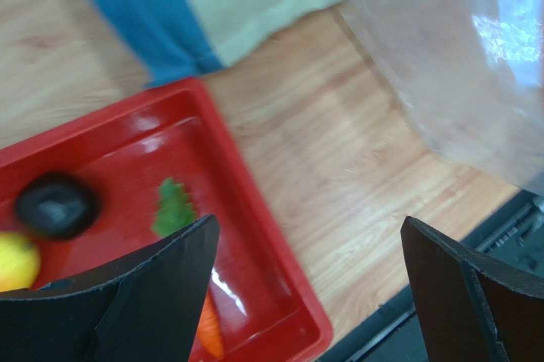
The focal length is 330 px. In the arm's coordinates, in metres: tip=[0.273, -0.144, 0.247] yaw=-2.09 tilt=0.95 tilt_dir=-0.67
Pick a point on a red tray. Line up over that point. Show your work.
Red tray: at (156, 137)
Spot straight below the gripper: (275, 214)
Gap right in the image ≈ -0.125 m
Gap up in the image ≈ 0.081 m
Image right, in the arm's axes = (cos(yaw), sin(yaw)) = (cos(-2.09), sin(-2.09)) = (-0.496, -0.868)
Image up, in the arm's axes = (-sin(yaw), cos(yaw)) = (0.868, -0.496)
Move = gap right * image right + gap up * image up = -0.125 * (-0.496, -0.868) + 0.081 * (0.868, -0.496) = (0.132, 0.068) m
Target = tip + move = (0.273, -0.144) + (0.132, 0.068) = (0.405, -0.076) m
Length of the move = sqrt(0.132^2 + 0.068^2) = 0.148 m
Lined up to begin with (within 0.02 m)? 0.148 >= 0.02, so no
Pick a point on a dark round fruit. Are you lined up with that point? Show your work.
Dark round fruit: at (57, 206)
Spot straight below the gripper: (275, 214)
Gap right in the image ≈ -0.191 m
Gap up in the image ≈ 0.005 m
Image right, in the arm's axes = (cos(yaw), sin(yaw)) = (cos(-2.09), sin(-2.09)) = (-0.496, -0.868)
Image up, in the arm's axes = (-sin(yaw), cos(yaw)) = (0.868, -0.496)
Move = gap right * image right + gap up * image up = -0.191 * (-0.496, -0.868) + 0.005 * (0.868, -0.496) = (0.099, 0.163) m
Target = tip + move = (0.273, -0.144) + (0.099, 0.163) = (0.372, 0.019) m
Length of the move = sqrt(0.099^2 + 0.163^2) = 0.191 m
Lined up (within 0.02 m)? 0.191 >= 0.02, so no
